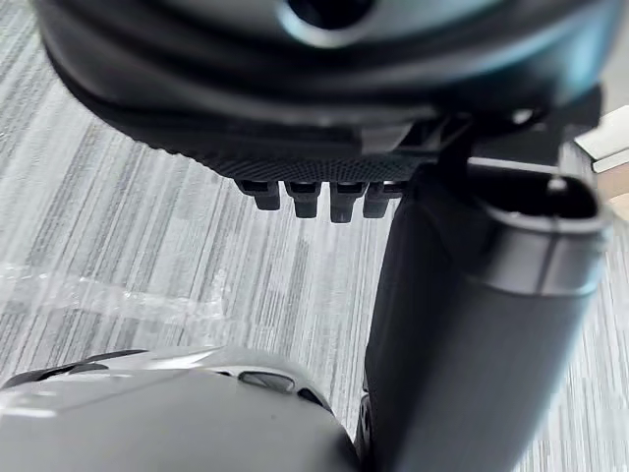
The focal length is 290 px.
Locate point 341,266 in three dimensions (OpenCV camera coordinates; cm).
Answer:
(3.5, 4.1, 72.9)

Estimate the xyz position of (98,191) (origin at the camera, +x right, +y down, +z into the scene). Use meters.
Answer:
(-0.409, -0.106, 0.521)

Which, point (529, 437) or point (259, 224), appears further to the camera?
point (259, 224)

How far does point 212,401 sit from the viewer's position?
104 millimetres

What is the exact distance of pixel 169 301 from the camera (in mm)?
528

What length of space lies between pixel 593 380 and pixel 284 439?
1679 millimetres

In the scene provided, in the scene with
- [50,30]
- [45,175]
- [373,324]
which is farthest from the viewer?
[45,175]

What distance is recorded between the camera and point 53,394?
6.8cm

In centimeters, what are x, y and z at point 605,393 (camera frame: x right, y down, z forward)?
(122.7, 63.2, 126.0)

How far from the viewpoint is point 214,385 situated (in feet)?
0.384

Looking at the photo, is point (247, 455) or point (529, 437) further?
point (247, 455)

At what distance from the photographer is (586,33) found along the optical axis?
0.119ft

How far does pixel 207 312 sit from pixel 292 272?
19.3cm

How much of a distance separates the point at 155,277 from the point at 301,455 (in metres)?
0.539

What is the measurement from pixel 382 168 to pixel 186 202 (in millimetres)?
602

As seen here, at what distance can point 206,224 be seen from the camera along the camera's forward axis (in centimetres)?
58.8

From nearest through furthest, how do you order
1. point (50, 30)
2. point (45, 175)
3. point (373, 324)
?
1. point (50, 30)
2. point (373, 324)
3. point (45, 175)

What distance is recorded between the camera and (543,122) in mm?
43

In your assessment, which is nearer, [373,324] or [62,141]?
[373,324]

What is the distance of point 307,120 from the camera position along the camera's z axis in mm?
45

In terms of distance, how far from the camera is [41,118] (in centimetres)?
50.4

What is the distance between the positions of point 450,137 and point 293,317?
24.52 inches

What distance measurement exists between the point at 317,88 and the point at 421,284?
0.034 m
